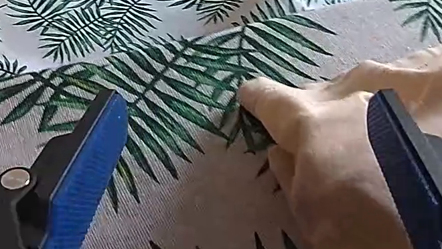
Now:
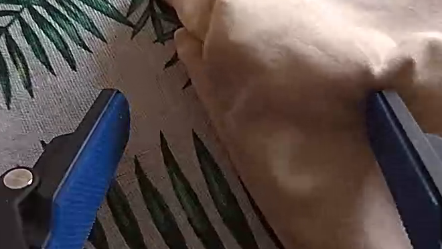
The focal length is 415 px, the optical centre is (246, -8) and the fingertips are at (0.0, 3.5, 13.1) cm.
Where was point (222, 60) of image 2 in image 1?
[313, 174]
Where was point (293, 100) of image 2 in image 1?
[371, 209]
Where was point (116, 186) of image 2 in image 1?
out of view
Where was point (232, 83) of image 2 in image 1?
[320, 197]
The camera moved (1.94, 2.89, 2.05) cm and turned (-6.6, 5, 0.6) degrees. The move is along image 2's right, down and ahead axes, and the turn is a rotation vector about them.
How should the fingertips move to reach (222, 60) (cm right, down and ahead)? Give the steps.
In image 1: (313, 174)
Lens distortion: too large to triangulate
Estimated depth ≈ 12.6 cm
Right of the camera = (x - centre x) × depth / focal length = (222 - 246) × 12.6 / 415 = -0.7 cm
Down from the camera = (y - centre y) × depth / focal length = (60 - (-8)) × 12.6 / 415 = 2.1 cm
Offset = (right, down, depth) - fingertips = (-0.7, 2.1, 12.6) - (0.0, 3.5, 13.1) = (-0.7, -1.4, -0.5) cm
If I closed now, would that point be between the fingertips? maybe
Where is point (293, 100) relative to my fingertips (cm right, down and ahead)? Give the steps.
In image 1: (371, 209)
Lens distortion: too large to triangulate
Estimated depth ≈ 11.5 cm
Right of the camera = (x - centre x) × depth / focal length = (293 - 246) × 11.5 / 415 = 1.3 cm
Down from the camera = (y - centre y) × depth / focal length = (100 - (-8)) × 11.5 / 415 = 3.0 cm
Offset = (right, down, depth) - fingertips = (1.3, 3.0, 11.5) - (0.0, 3.5, 13.1) = (1.3, -0.5, -1.6) cm
If I closed now, would that point be between the fingertips? yes
